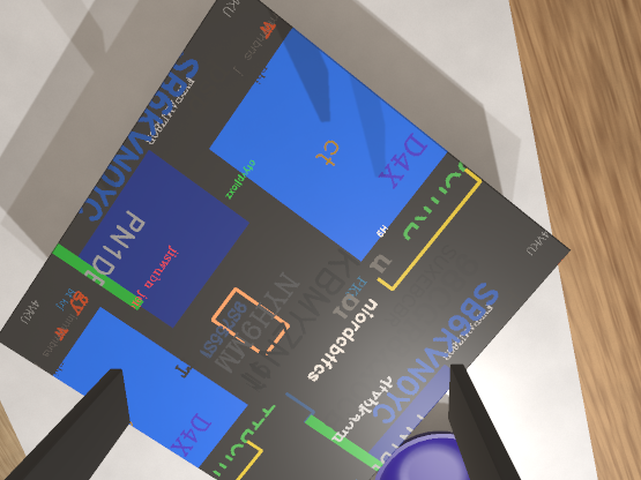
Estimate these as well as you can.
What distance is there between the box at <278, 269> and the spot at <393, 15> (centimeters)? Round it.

17

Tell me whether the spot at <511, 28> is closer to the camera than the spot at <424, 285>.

Nope

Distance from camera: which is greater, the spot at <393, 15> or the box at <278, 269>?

spot at <393, 15>

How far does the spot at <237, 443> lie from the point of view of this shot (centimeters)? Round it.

24

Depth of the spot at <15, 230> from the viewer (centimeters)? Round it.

31

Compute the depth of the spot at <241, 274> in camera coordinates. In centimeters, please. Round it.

23

